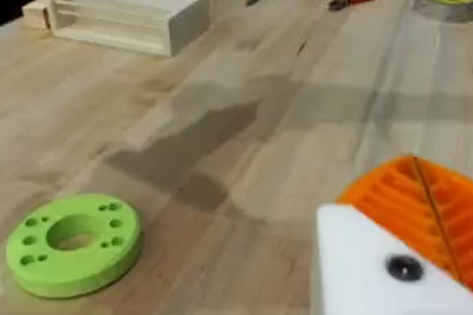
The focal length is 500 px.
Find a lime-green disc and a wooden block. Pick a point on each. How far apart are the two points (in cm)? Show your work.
Lime-green disc: pixel (72, 242), depth: about 37.3 cm
Wooden block: pixel (138, 17), depth: about 64.9 cm
Gap across the image: about 23.3 cm
Depth gap = 64.9 - 37.3 = 27.6 cm
Straight-line distance = sqrt(gap across the image^2 + depth gap^2) = sqrt(23.3^2 + 27.6^2) = 36.1 cm
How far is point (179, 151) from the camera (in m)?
0.48
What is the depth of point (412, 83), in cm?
61.4
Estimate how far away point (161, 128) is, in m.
0.51
